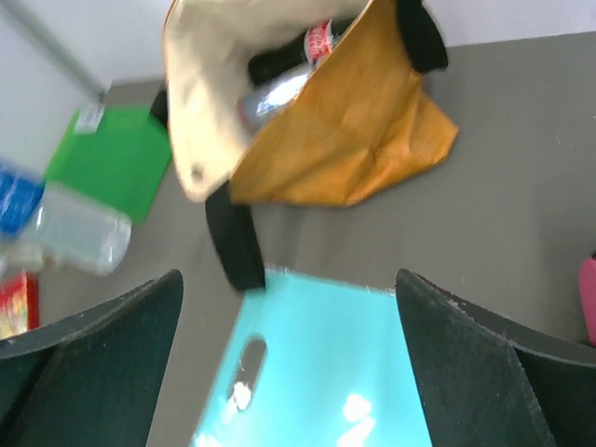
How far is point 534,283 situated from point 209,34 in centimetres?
45.3

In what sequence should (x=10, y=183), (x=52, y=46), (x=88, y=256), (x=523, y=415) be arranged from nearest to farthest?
1. (x=523, y=415)
2. (x=10, y=183)
3. (x=88, y=256)
4. (x=52, y=46)

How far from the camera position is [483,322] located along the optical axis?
0.091 m

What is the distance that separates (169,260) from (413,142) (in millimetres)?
377

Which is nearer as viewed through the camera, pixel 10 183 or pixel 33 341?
pixel 33 341

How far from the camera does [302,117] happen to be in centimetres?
33.7

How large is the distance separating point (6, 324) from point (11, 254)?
11.2cm

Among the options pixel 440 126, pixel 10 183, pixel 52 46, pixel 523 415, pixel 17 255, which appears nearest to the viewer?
pixel 523 415

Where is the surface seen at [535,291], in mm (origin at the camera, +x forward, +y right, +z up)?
(368, 242, -67)

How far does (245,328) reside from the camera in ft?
1.476

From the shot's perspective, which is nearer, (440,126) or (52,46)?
(440,126)

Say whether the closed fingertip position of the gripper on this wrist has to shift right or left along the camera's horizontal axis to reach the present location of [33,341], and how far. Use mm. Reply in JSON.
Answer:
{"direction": "left", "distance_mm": 52}

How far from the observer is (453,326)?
9.7 centimetres

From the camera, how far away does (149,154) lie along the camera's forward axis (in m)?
0.659

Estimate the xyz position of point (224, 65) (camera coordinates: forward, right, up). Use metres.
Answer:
(0.466, -0.094, 0.207)

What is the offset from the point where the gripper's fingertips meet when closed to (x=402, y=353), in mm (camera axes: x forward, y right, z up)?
(232, 114, -113)

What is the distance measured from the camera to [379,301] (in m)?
0.414

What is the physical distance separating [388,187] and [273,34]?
24.9cm

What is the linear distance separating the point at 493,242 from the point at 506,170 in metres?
0.097

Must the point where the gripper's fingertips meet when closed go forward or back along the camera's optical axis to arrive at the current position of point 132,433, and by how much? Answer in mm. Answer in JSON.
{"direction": "back", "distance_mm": 46}

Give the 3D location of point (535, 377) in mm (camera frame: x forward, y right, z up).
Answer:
(65, 43, -27)

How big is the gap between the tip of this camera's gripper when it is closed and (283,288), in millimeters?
315

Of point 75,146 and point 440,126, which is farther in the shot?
point 75,146

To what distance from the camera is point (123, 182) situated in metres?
0.648

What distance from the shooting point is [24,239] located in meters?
0.346

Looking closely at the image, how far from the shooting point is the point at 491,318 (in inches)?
3.71

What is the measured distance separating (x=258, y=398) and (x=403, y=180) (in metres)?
0.318
